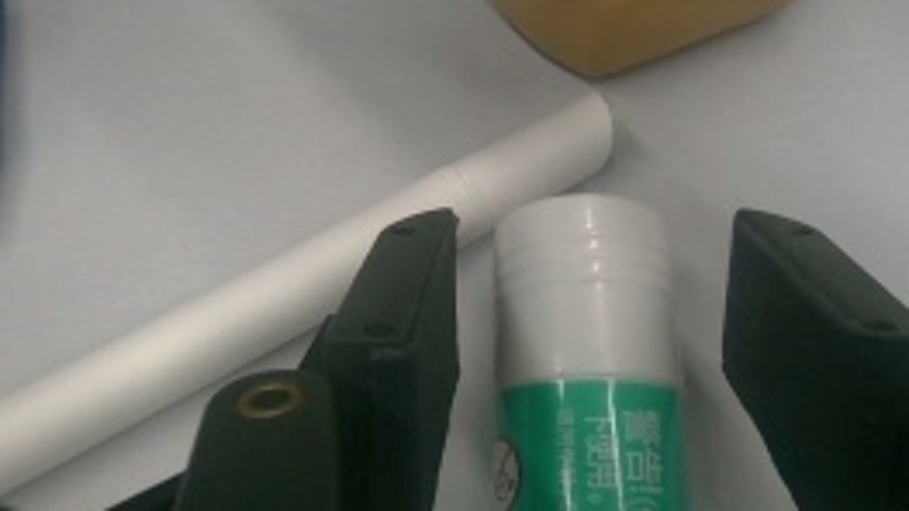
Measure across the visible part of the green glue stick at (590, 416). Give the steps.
Physical size ≈ 2.3 cm
Endpoints: (499, 416), (682, 416)
Size in the image = 682 − 499 = 183 px
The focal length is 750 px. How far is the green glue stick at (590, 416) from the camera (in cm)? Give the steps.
Distance = focal length × physical size / size in the image = 750 × 2.3 / 183 = 9.4 cm
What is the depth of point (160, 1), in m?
0.15
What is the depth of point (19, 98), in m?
0.14
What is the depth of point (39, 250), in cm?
12.6
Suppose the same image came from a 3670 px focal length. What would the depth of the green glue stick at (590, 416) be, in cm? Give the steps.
Distance = focal length × physical size / size in the image = 3670 × 2.3 / 183 = 46.1 cm
